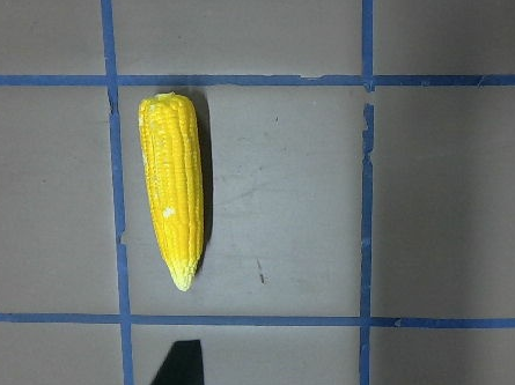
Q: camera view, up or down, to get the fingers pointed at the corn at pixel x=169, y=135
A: Up.
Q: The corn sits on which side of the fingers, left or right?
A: Left.
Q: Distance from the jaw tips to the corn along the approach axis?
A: 31.2cm.
